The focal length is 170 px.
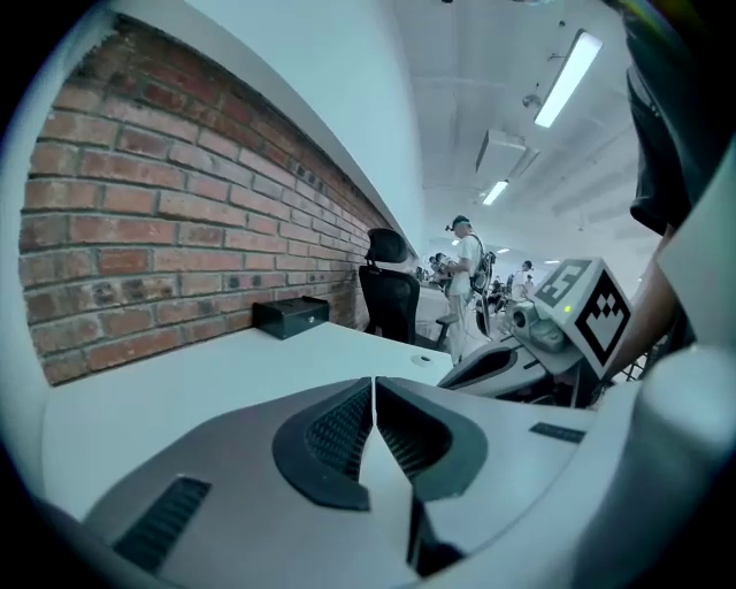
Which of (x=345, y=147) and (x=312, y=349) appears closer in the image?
(x=312, y=349)

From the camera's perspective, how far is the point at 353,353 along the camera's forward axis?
46.5 cm

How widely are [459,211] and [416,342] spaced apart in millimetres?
3933

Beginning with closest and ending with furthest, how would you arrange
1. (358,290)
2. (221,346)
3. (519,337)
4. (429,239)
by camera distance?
(519,337) → (221,346) → (358,290) → (429,239)

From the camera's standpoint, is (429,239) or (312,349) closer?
(312,349)

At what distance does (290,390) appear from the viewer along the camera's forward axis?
28.4cm

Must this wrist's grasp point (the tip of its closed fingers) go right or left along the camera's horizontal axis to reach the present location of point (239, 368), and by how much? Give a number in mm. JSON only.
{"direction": "left", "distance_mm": 286}

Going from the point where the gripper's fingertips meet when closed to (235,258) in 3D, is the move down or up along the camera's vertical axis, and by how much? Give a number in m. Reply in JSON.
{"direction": "up", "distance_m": 0.149}

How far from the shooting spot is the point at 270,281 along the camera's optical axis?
1.771ft

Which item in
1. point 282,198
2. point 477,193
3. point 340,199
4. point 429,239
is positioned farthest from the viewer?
point 429,239

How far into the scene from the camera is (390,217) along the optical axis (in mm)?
1443

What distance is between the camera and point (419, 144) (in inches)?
84.73

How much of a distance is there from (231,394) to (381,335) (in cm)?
91.3

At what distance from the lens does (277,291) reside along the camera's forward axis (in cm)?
57.7

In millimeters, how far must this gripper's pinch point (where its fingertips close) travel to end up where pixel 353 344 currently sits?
427

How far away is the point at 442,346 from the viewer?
111.1 centimetres

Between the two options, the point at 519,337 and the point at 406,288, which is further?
the point at 406,288

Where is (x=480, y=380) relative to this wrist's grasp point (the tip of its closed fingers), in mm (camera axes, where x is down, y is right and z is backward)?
(25, 90, -22)

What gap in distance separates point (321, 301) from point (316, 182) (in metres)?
0.506

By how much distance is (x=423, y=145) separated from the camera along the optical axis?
237.0 cm

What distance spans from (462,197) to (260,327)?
4.529 meters

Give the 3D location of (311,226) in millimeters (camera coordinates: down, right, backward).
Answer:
(-283, -255, -682)

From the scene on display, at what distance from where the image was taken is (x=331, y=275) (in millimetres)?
915

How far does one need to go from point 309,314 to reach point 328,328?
8.6cm

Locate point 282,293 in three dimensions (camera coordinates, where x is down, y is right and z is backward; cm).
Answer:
(0.3, -32.9, -59.9)

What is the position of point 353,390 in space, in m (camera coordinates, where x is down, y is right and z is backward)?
(0.054, -0.010, -0.089)

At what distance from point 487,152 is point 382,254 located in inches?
96.18
